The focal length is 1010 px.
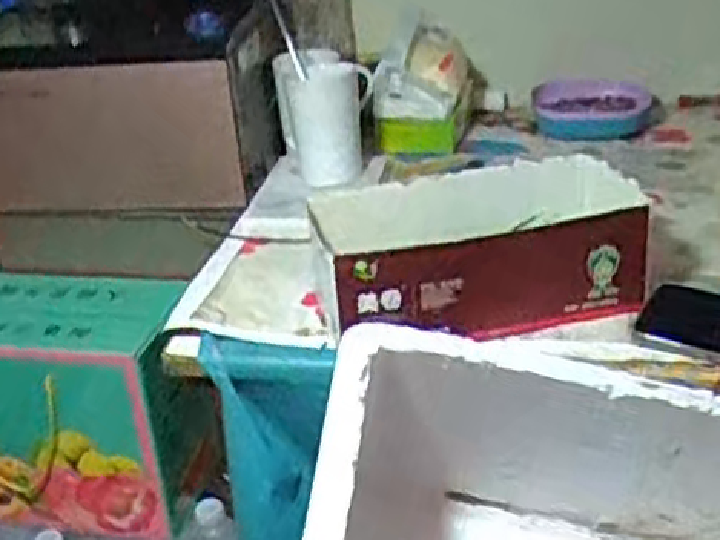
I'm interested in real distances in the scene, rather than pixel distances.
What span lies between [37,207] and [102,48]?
197 millimetres

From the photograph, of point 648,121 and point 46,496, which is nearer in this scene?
point 46,496

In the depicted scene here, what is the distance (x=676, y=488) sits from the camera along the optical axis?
774mm

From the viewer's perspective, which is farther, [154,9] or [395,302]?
[154,9]

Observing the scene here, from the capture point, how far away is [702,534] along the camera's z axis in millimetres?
815

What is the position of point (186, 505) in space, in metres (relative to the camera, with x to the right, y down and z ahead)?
(-0.189, 0.257, 1.098)

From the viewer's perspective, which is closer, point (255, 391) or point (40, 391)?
point (255, 391)

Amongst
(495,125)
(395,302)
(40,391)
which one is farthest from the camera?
(495,125)

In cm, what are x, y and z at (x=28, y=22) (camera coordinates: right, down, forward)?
(-38.2, -28.6, 115.2)

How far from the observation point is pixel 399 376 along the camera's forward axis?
0.727 meters

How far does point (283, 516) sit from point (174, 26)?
1.762ft

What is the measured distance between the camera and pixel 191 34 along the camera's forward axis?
42.76 inches

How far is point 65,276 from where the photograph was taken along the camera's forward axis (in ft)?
3.635

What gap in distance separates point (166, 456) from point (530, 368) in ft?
1.645

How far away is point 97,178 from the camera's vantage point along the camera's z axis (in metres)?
1.052

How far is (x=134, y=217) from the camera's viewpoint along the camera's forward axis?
1.065 m

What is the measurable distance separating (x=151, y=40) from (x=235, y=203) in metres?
0.222

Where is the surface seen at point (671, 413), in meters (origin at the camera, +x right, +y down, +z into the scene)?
(0.211, 0.097, 0.697)

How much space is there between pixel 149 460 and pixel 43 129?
358mm

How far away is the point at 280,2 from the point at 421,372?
0.555m

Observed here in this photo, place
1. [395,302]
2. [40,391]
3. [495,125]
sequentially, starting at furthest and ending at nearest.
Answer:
[495,125], [40,391], [395,302]

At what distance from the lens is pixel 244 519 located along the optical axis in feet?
2.945

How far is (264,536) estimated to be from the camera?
35.53 inches
